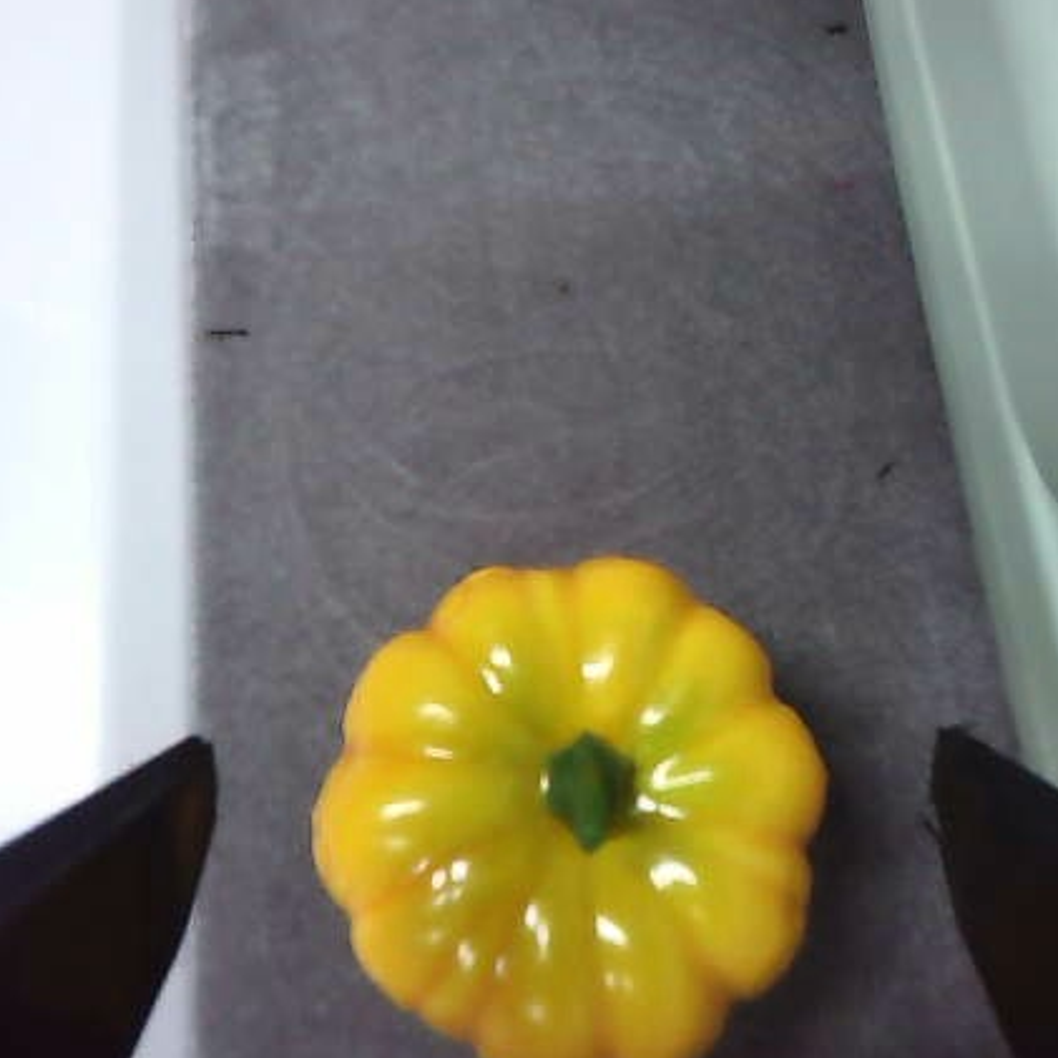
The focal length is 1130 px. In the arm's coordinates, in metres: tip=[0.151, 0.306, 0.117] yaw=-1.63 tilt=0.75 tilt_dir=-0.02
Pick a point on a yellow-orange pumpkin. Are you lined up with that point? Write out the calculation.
Yellow-orange pumpkin: at (571, 818)
Where the gripper would land if it went straight down: (586, 812)
Gap right in the picture ≈ -0.002 m
Gap up in the picture ≈ -0.001 m
Picture right, in the arm's axes = (cos(yaw), sin(yaw)) = (cos(-1.63), sin(-1.63)) = (-0.059, -0.998)
Picture up, in the arm's axes = (-sin(yaw), cos(yaw)) = (0.998, -0.059)
Move = gap right × picture right + gap up × picture up = -0.002 × (-0.059, -0.998) + (-0.001) × (0.998, -0.059) = (-0.001, 0.002) m
New position = tip + move = (0.151, 0.306) + (-0.001, 0.002) = (0.150, 0.308) m
Distance to move = √((-0.001)² + 0.002²) = 0.002 m
Lined up (within 0.02 m)? 0.002 < 0.02, so yes
